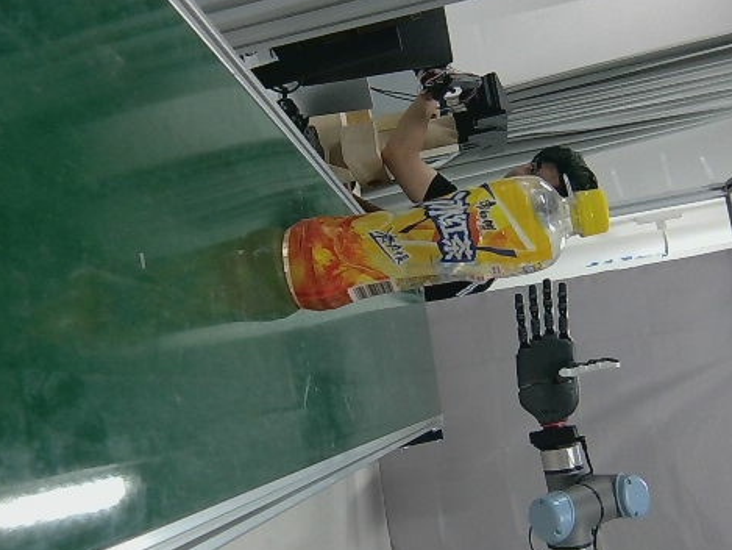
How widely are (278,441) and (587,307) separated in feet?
4.523

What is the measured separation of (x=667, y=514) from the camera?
1.565 meters

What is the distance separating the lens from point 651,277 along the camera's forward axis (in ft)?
5.390

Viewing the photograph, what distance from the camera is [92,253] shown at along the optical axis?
0.249 meters

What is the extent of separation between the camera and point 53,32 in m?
0.252

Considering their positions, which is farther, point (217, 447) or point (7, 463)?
point (217, 447)

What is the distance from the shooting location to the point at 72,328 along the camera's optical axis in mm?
229

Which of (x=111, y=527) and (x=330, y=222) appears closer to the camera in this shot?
(x=111, y=527)

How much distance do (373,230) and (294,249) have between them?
0.056 meters

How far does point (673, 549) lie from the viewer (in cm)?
155.0

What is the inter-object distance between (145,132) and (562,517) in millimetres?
1035

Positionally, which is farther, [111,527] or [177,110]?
[177,110]

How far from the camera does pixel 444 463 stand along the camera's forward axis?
5.548 ft

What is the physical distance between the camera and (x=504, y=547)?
1633mm

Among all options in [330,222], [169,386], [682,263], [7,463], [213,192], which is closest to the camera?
[7,463]

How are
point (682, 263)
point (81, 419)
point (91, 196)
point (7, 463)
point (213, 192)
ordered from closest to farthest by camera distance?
point (7, 463)
point (81, 419)
point (91, 196)
point (213, 192)
point (682, 263)

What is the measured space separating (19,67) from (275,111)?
1.104 ft

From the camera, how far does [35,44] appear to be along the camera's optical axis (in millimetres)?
239

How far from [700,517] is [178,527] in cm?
156.3

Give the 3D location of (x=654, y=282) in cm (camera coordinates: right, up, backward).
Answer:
(65.6, -1.7, -164.0)

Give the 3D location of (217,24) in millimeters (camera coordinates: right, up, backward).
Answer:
(-131, 221, -646)

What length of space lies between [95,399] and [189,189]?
14.0cm

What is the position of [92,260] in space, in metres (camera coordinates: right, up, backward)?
(-0.094, 0.005, -0.249)
